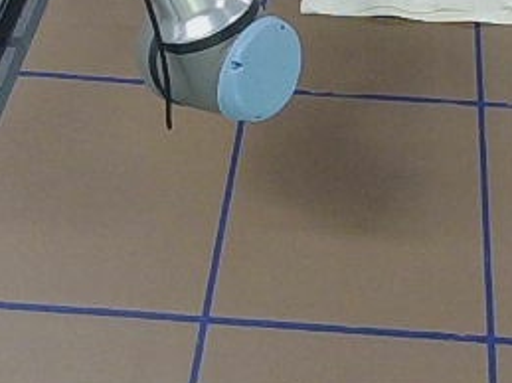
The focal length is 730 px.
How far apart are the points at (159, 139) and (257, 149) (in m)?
0.163
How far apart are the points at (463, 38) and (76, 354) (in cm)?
81.1
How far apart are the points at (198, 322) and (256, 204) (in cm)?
19.6
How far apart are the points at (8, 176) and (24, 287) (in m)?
0.196
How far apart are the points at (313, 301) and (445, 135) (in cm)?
35.3
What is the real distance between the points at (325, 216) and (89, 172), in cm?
38.1
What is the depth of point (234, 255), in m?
1.075
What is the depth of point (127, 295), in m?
1.041
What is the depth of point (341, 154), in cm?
117.3
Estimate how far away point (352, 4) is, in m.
1.354
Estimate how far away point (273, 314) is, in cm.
102.2
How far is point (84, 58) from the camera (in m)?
1.287
